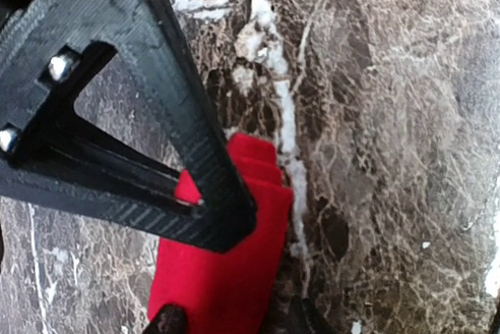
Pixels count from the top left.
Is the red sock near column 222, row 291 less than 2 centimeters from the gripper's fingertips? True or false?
True.
